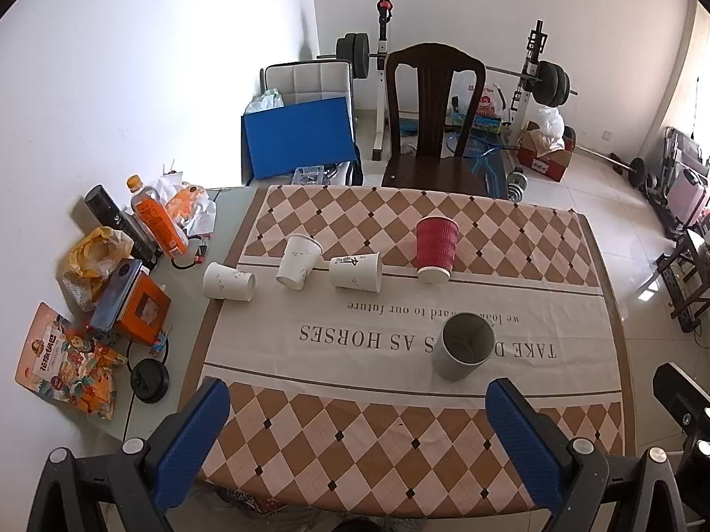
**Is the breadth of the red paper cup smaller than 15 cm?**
Yes.

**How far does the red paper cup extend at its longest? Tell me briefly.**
That's around 12.7 cm.

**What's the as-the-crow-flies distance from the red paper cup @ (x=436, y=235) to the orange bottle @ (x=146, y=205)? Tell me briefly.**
They're about 58.0 cm apart.

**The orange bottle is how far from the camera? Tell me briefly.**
About 51.1 cm.

